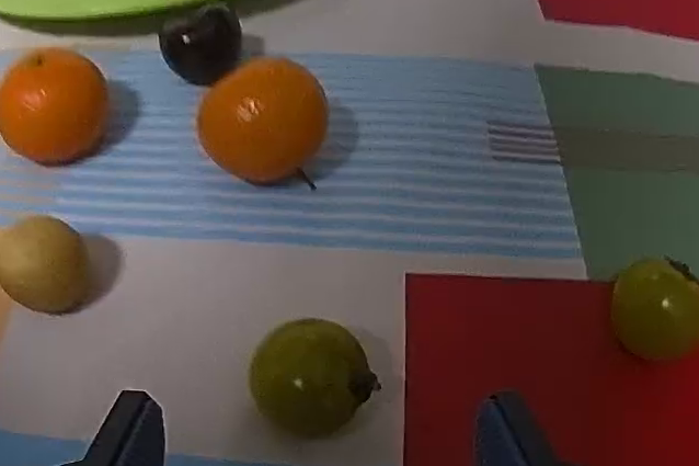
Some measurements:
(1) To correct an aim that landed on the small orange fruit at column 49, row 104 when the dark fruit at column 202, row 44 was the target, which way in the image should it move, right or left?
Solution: right
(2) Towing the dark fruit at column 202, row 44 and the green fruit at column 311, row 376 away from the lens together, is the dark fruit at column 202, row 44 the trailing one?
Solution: no
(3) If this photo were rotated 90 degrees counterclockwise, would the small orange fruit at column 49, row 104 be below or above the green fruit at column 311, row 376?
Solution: below
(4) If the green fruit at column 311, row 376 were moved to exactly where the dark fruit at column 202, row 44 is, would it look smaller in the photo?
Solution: yes
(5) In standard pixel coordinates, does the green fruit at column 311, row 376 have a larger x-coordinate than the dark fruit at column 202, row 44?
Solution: yes
